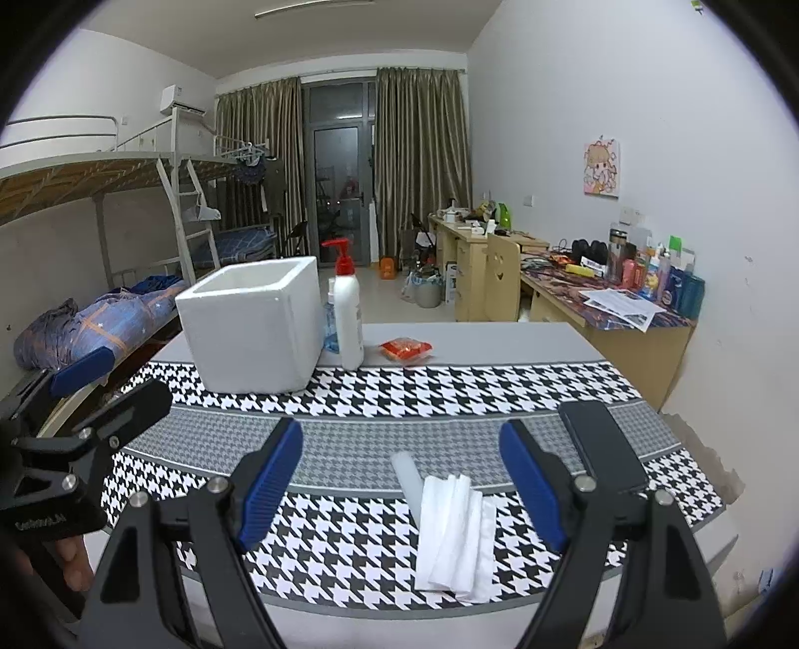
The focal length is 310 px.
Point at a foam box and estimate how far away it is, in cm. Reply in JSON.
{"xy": [254, 325], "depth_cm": 36.0}
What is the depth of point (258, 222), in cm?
351.4
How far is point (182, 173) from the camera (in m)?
1.951
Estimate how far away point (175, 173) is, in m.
1.396
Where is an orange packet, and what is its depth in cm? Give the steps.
Pixel: (406, 348)
Edges: (380, 344), (428, 355)
Size in pixels = √((428 - 380)² + (355 - 344)²) = 49 px
Actual size ≈ 8.3 cm
Depth = focal length × actual size / size in pixels = 310 × 8.3 / 49 = 52.5 cm
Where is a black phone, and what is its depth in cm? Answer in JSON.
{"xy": [602, 449], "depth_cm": 28.8}
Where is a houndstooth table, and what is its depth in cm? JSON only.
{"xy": [449, 390], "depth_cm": 43.2}
